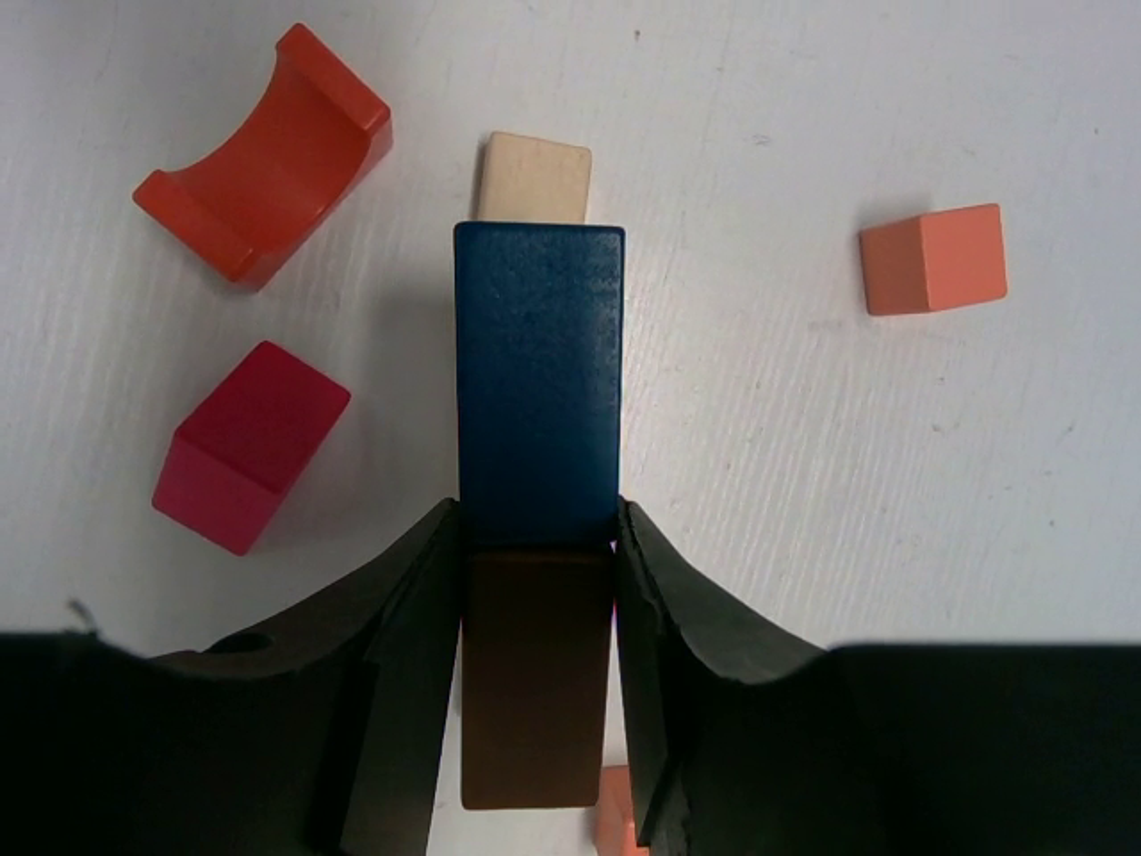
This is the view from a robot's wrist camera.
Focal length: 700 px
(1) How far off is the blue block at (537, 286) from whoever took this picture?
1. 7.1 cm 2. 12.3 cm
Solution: 2. 12.3 cm
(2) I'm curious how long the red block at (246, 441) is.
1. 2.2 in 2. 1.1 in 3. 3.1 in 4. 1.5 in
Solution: 1. 2.2 in
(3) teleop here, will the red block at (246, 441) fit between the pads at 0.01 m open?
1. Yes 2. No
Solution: 2. No
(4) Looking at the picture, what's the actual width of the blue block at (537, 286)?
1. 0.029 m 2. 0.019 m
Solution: 1. 0.029 m
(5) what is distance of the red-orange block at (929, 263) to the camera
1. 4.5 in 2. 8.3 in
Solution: 2. 8.3 in
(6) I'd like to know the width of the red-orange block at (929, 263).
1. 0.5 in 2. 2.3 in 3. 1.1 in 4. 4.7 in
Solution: 3. 1.1 in
